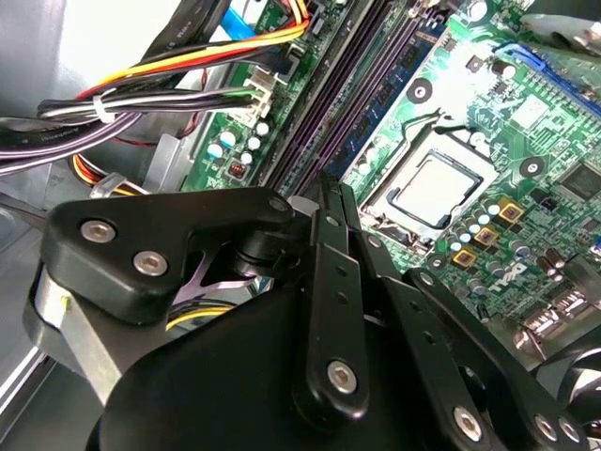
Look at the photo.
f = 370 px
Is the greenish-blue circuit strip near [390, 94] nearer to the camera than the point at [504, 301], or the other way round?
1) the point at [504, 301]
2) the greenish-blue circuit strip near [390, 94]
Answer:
2
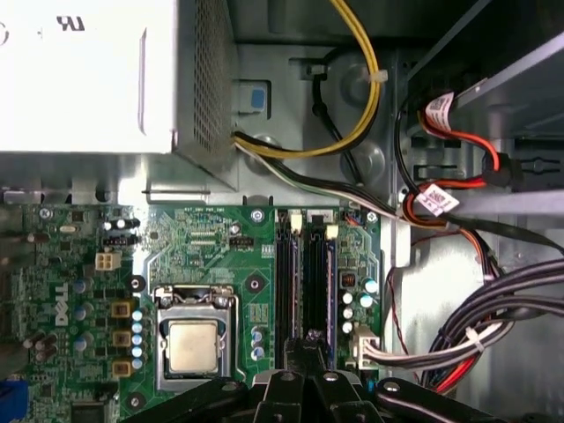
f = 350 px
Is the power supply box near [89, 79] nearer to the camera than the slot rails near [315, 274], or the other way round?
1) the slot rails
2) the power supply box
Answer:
2
